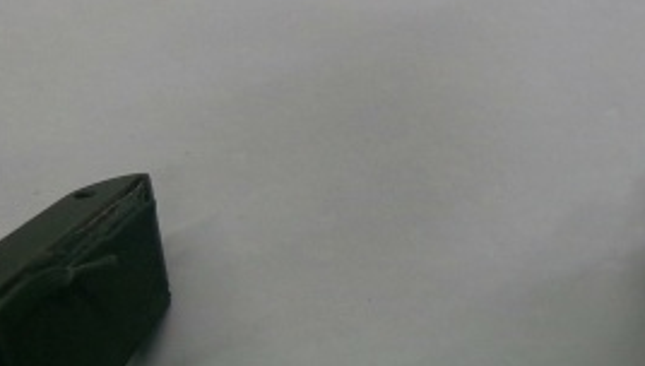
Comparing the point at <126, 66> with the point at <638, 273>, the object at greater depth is the point at <126, 66>.
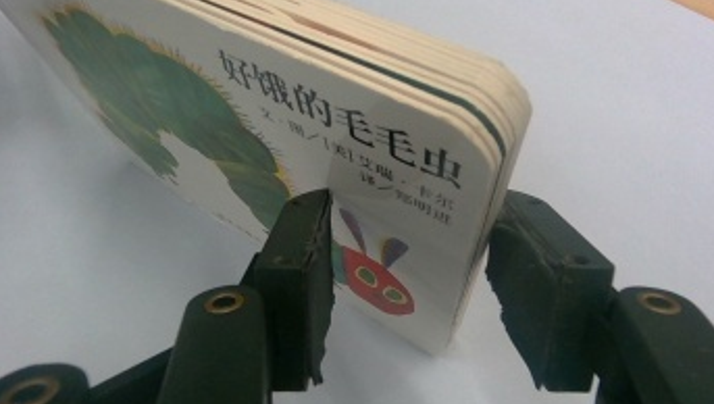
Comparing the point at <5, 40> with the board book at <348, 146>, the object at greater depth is the point at <5, 40>.
